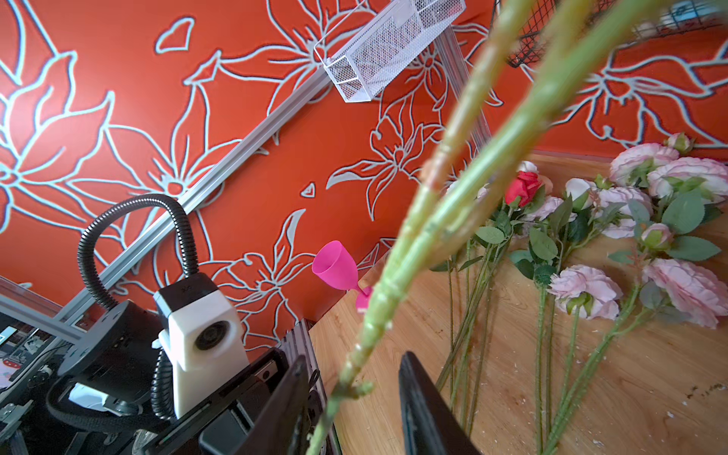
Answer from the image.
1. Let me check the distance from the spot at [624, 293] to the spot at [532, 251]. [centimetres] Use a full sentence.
The spot at [532, 251] lies at a distance from the spot at [624, 293] of about 11.7 cm.
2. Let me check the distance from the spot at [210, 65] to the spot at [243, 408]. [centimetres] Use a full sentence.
The spot at [243, 408] lies at a distance from the spot at [210, 65] of about 53.7 cm.
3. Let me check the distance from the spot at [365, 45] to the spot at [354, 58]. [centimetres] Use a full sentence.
The spot at [354, 58] lies at a distance from the spot at [365, 45] of about 3.0 cm.
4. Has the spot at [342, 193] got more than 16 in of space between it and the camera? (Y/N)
Y
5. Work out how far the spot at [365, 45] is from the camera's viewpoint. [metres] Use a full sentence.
The distance between the lens and the spot at [365, 45] is 0.435 m.
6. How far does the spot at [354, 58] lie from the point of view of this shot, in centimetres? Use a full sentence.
The spot at [354, 58] is at a depth of 43.1 cm.
